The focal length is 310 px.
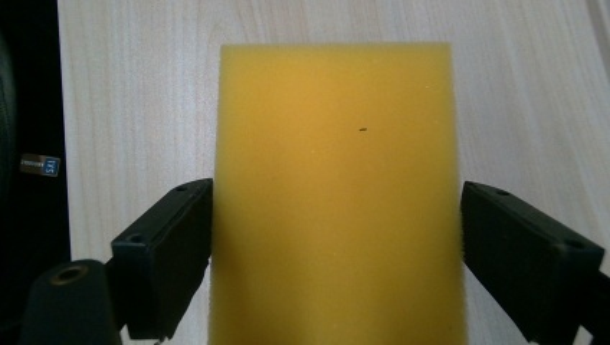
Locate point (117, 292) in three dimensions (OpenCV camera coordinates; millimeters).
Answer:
(-37, 24, 62)

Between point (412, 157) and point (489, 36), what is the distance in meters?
0.091

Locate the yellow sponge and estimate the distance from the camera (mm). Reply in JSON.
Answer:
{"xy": [334, 194], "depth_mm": 74}

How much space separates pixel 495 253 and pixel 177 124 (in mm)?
119

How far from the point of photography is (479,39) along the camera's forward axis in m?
0.129

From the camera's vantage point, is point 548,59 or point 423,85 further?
point 548,59

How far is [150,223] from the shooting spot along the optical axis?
0.222ft

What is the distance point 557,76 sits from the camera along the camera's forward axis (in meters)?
0.126

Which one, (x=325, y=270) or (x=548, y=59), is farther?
(x=548, y=59)

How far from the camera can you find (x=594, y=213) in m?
0.119

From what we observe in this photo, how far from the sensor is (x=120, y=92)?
132 millimetres

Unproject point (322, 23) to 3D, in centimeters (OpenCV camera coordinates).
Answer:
(0.8, -6.3, 13.2)

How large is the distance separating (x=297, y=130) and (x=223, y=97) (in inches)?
0.77

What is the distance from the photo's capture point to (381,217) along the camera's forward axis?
7.4 centimetres

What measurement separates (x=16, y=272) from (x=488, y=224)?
285 millimetres

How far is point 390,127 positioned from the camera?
0.246 feet

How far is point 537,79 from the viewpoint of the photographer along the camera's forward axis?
126mm
